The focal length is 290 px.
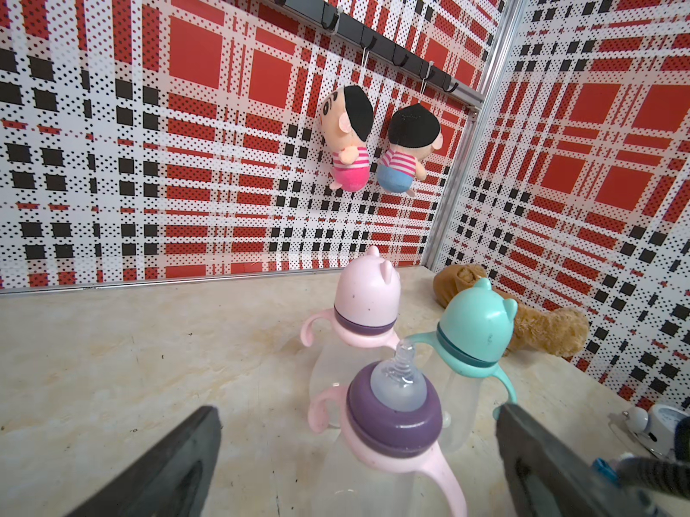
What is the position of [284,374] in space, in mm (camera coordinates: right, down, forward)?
(-78, 142, 387)

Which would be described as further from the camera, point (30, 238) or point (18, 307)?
point (30, 238)

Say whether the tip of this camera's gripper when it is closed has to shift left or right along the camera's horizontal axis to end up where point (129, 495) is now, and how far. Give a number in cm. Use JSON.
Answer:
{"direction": "left", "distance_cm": 5.0}

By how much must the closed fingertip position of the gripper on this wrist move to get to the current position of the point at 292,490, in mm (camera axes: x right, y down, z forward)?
(-51, 146, 170)

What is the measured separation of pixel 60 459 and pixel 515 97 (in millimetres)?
987

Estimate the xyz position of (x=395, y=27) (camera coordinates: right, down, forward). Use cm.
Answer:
(10.2, -43.5, 57.7)

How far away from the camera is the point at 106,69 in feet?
1.307

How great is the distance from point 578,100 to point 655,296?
41.2 cm

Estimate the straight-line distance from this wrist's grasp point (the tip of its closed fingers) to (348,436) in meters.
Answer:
0.120

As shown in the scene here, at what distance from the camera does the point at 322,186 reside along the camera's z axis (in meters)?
0.663

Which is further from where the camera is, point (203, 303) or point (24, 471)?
point (203, 303)

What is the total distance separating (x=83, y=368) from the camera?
0.332 m

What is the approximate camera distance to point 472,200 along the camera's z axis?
828mm

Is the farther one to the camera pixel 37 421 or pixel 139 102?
pixel 139 102

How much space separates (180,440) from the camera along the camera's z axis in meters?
0.080

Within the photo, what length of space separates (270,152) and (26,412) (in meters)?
0.457

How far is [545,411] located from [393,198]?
539mm

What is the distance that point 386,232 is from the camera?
82.4 cm

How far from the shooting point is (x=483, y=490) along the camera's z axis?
0.982ft

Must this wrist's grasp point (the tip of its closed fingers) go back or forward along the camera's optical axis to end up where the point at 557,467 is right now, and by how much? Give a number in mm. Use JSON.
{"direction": "back", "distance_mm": 31}

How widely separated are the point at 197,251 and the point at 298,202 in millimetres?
222

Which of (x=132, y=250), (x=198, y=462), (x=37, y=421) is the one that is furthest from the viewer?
(x=132, y=250)

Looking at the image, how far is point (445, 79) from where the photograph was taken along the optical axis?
2.149 feet

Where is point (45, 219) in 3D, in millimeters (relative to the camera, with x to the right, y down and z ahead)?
(-433, -54, 437)

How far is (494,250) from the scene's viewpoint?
78.2cm

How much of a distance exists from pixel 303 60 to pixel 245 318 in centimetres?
43.3

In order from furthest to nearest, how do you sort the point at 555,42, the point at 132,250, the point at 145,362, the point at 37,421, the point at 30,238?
1. the point at 555,42
2. the point at 132,250
3. the point at 30,238
4. the point at 145,362
5. the point at 37,421
